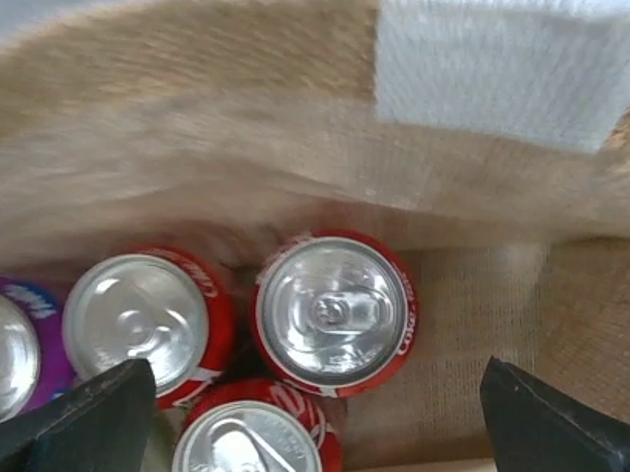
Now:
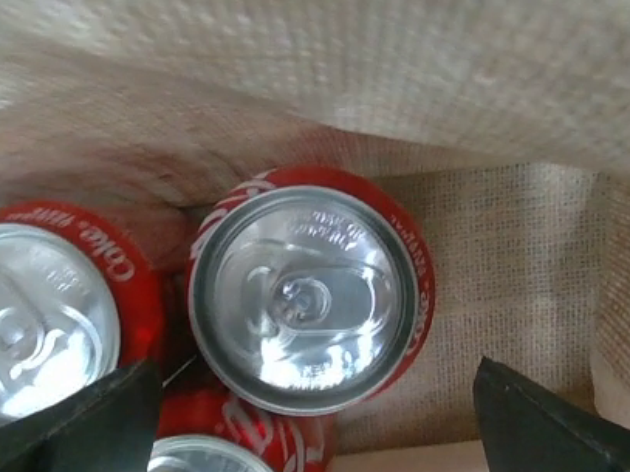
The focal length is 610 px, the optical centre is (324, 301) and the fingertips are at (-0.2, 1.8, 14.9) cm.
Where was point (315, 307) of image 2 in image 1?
[339, 316]
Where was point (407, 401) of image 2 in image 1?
[401, 429]
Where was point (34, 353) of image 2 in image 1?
[146, 341]
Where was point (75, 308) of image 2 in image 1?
[178, 313]
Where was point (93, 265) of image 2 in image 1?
[193, 284]
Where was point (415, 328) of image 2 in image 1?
[405, 336]
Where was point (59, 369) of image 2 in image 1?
[163, 353]
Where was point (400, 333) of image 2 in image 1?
[397, 335]
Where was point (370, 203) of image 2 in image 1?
[379, 251]
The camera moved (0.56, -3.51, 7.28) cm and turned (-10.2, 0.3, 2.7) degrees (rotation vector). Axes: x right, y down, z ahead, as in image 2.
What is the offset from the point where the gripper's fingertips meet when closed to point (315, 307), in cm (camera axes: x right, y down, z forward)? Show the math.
Match in image 1: (339, 316)
Lens distortion: small
Corrected for the turn = (339, 316) rotated by (10.2, -0.3, -2.7) degrees = (334, 206)
Shift in y = 206 - 307 = -101 px
Pixels from centre = 206 - 301 = -95 px
Depth = (focal length * move down - pixels from centre * move ahead) / shift = (610 * (-3.51) - (-95) * 7.28) / (-101) = (-2141.1 - (-691.6)) / (-101) = -1449.5 / (-101) = 14.4 cm
Right of the camera = (x - centre x) * depth / focal length = (315 - 324) * 14.4 / 610 = -0.2 cm
Down from the camera = (y - centre y) * depth / focal length = (307 - 301) * 14.4 / 610 = 0.1 cm
Offset = (right, down, depth) - fingertips = (-0.2, 0.1, 14.4) - (-0.2, 1.8, 14.9) = (0.0, -1.7, -0.5) cm
Would the fingertips close on that exact spot? maybe
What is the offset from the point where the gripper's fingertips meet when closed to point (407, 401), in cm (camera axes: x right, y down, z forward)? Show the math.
Match in image 1: (401, 429)
Lens distortion: small
Corrected for the turn = (401, 429) rotated by (10.2, -0.3, -2.7) degrees = (400, 315)
Shift in y = 315 - 401 = -86 px
Pixels from centre = 315 - 301 = 14 px
Depth = (focal length * move down - pixels from centre * move ahead) / shift = (610 * (-3.51) - 14 * 7.28) / (-86) = (-2141.1 - 101.92) / (-86) = -2243.02 / (-86) = 26.1 cm
Right of the camera = (x - centre x) * depth / focal length = (407 - 324) * 26.1 / 610 = 3.6 cm
Down from the camera = (y - centre y) * depth / focal length = (401 - 301) * 26.1 / 610 = 4.3 cm
Offset = (right, down, depth) - fingertips = (3.6, 4.3, 26.1) - (-0.2, 1.8, 14.9) = (3.8, 2.5, 11.2) cm
Would the fingertips close on that exact spot? no
